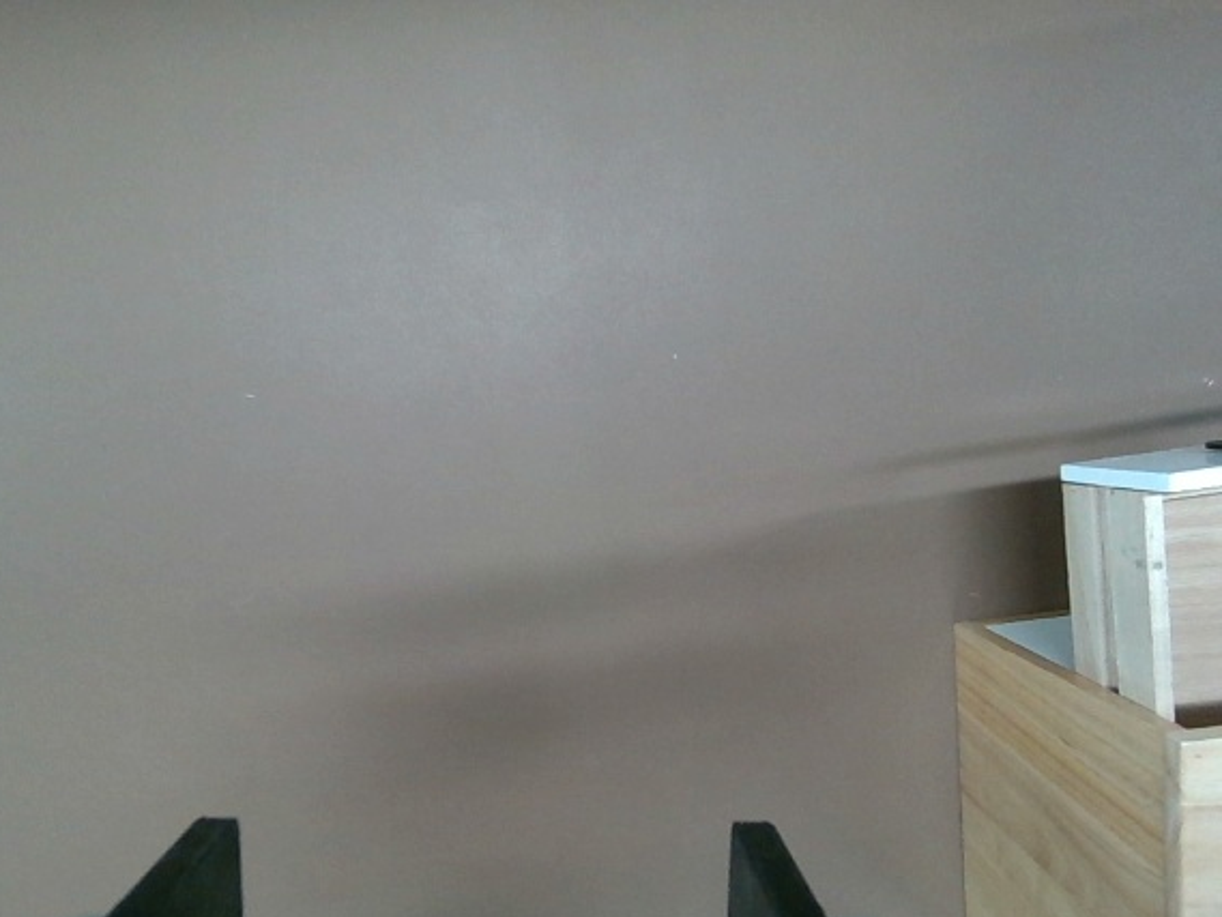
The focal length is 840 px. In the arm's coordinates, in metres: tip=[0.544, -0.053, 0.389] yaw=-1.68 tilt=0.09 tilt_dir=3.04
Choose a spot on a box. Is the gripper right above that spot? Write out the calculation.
Box: pixel (1081, 817)
Going straight down, the gripper lands at: (525, 513)
Gap right in the picture ≈ 0.308 m
Gap up in the picture ≈ -0.158 m
Picture right, in the arm's axes = (cos(yaw), sin(yaw)) = (cos(-1.68), sin(-1.68)) = (-0.109, -0.994)
Picture up, in the arm's axes = (-sin(yaw), cos(yaw)) = (0.994, -0.109)
Move = gap right · picture right + gap up · picture up = 0.308 · (-0.109, -0.994) + (-0.158) · (0.994, -0.109) = (-0.191, -0.289) m
Target = tip + move = (0.544, -0.053) + (-0.191, -0.289) = (0.353, -0.342) m
Length of the move = √((-0.191)² + (-0.289)²) = 0.346 m
Lined up (within 0.02 m)? 0.346 ≥ 0.02, so no
